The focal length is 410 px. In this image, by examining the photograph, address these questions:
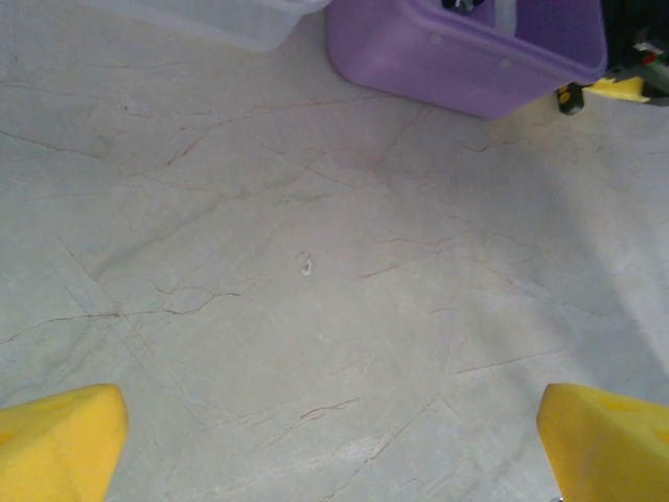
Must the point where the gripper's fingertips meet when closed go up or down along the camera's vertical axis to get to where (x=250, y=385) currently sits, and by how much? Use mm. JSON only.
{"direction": "down", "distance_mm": 25}

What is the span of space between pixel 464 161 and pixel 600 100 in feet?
0.62

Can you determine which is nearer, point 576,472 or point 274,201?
point 576,472

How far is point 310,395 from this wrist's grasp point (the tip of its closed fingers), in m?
0.11

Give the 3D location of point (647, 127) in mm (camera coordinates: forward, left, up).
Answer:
(389, -306, 120)

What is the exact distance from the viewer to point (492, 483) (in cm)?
24.0

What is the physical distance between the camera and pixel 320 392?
201 millimetres

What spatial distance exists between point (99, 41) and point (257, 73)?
0.07m

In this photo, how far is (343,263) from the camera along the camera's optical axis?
0.22 m

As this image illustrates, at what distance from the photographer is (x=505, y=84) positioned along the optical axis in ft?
0.76

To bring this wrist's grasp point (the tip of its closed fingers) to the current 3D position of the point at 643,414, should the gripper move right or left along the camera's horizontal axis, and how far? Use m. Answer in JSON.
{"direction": "right", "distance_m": 0.056}

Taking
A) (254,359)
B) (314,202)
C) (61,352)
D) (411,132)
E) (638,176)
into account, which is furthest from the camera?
(638,176)

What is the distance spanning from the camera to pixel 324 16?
238mm

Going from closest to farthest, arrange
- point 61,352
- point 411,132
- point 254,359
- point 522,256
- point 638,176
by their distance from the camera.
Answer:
point 61,352 → point 254,359 → point 411,132 → point 522,256 → point 638,176

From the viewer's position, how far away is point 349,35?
20.5cm

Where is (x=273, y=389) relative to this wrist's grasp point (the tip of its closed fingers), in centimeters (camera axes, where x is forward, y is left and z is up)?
(9.8, 2.7, -2.9)

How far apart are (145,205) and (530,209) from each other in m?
0.25

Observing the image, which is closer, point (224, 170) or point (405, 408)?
point (224, 170)

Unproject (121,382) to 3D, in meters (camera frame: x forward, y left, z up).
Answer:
(0.164, 0.083, -0.052)

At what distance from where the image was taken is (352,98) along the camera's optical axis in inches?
9.37

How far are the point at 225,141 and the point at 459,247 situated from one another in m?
0.15

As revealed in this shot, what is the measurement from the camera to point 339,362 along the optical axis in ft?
0.68

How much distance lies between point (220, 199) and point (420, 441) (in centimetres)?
16.6

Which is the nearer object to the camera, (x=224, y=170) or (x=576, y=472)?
(x=576, y=472)

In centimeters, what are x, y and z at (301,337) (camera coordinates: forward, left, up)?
(20.2, 1.3, -4.2)

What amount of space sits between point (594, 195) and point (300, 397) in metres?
0.29

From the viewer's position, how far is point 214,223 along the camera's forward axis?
191mm
